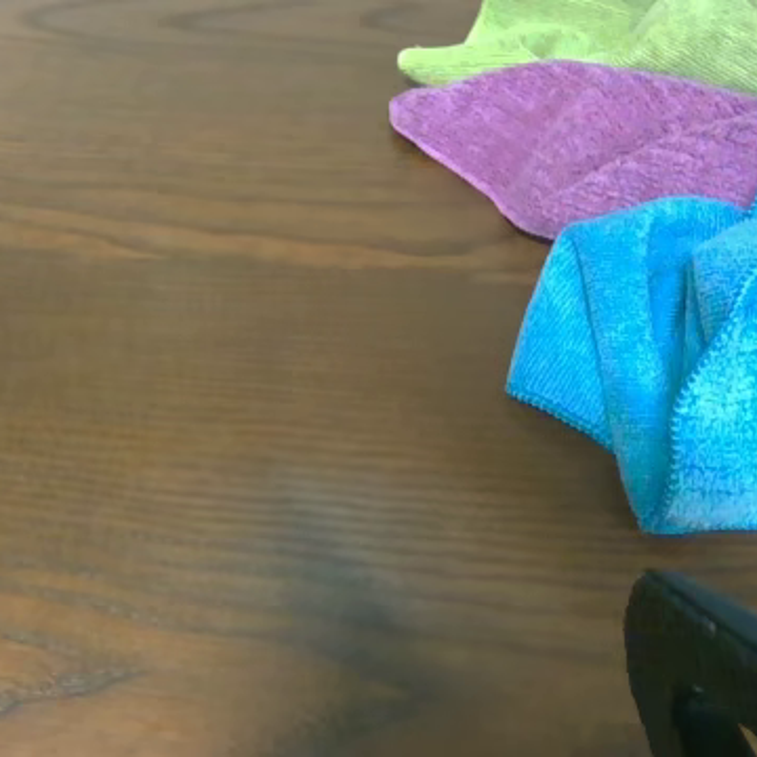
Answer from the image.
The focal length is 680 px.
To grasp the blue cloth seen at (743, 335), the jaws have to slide right.
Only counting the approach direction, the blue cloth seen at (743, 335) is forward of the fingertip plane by 5 in.
